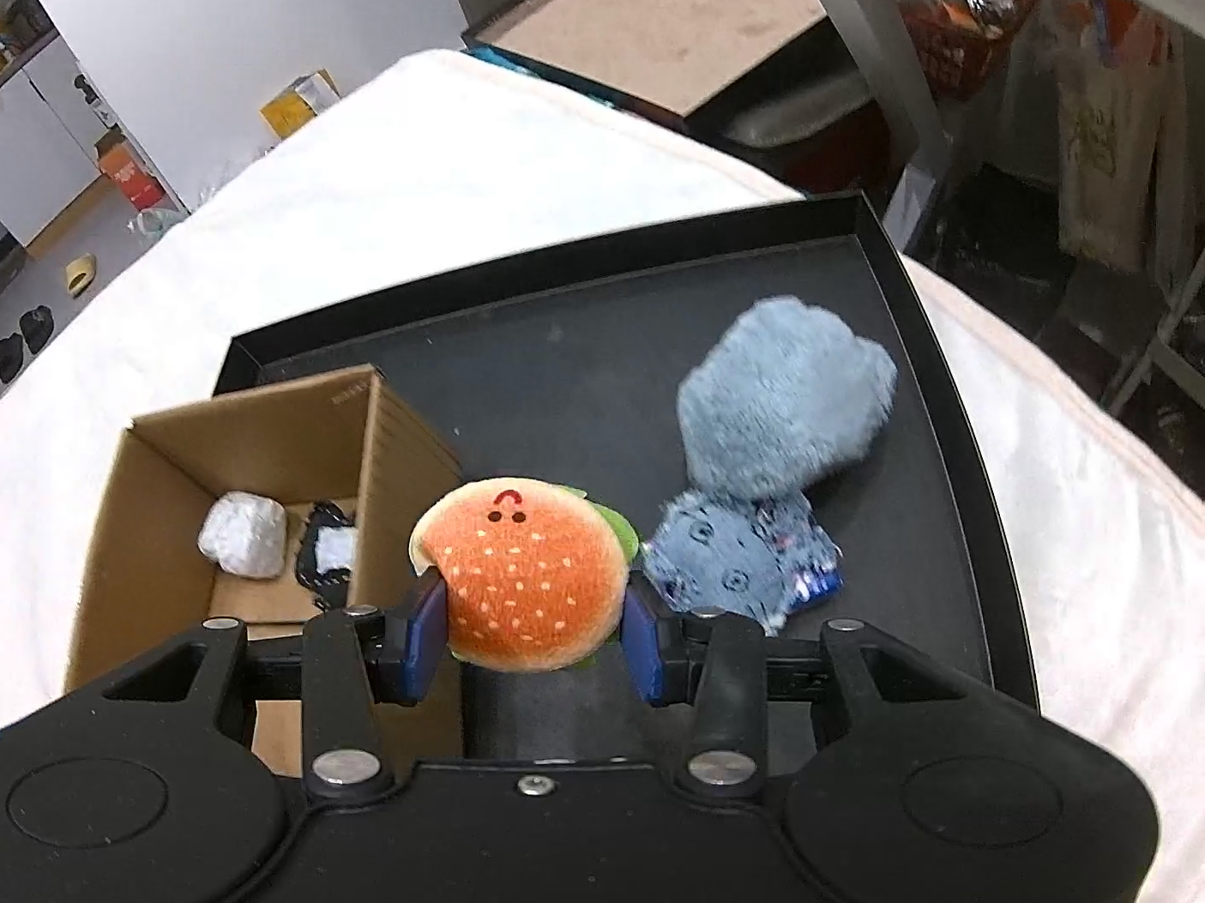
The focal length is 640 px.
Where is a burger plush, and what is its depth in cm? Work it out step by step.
Pixel: (530, 562)
Opposite edges: (519, 478), (519, 671)
Span in the image = 671 - 478 = 193 px
Actual span ~ 4.1 cm
Depth = focal length * actual span / span in the image = 640 * 4.1 / 193 = 13.6 cm
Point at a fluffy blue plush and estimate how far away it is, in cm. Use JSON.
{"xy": [792, 395], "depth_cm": 22.0}
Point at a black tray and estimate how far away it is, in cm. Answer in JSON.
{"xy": [550, 361], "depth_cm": 34.6}
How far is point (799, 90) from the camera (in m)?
0.46
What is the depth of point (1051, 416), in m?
0.24
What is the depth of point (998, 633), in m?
0.20
